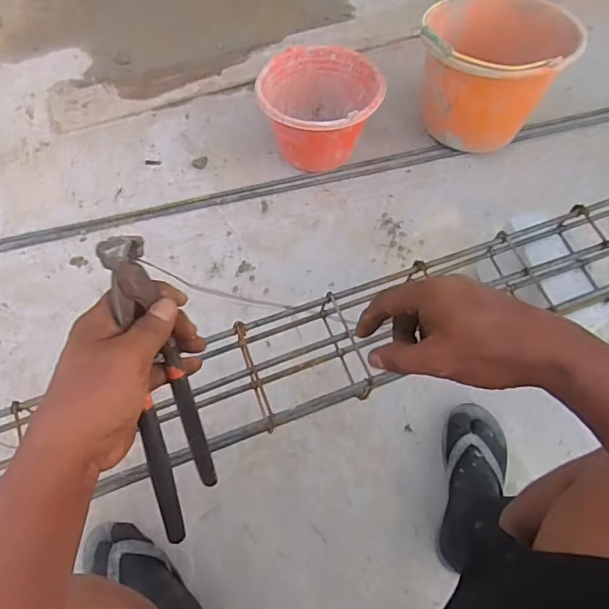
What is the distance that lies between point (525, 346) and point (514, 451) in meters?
0.667

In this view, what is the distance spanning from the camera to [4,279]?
0.991 meters

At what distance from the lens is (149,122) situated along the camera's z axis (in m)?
1.189

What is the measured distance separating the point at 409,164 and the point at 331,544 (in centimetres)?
80.9

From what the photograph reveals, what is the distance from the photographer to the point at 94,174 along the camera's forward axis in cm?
111.1

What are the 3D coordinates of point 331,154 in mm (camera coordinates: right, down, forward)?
(57, -323, 1093)

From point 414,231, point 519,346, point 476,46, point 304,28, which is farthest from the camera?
point 304,28

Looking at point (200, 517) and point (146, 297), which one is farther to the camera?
point (200, 517)

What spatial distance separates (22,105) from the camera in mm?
1208

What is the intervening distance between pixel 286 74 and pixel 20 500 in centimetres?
102.1

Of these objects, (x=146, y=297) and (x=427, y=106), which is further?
(x=427, y=106)

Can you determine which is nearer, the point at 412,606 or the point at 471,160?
the point at 412,606

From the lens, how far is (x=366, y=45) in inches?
52.33

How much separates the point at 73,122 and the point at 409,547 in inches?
45.27

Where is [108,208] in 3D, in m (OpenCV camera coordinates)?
(-0.423, -0.207, 1.077)

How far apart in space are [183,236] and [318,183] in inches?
12.52

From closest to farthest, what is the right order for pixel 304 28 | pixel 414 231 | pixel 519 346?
1. pixel 519 346
2. pixel 414 231
3. pixel 304 28

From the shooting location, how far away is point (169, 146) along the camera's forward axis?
3.792ft

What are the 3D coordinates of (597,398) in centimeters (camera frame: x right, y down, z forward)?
(16.5, 5.3, 28.8)

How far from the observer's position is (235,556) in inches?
31.55

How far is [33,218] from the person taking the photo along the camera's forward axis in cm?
105.7

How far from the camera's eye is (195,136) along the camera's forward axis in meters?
1.168

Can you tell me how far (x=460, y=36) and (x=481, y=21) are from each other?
0.171 ft
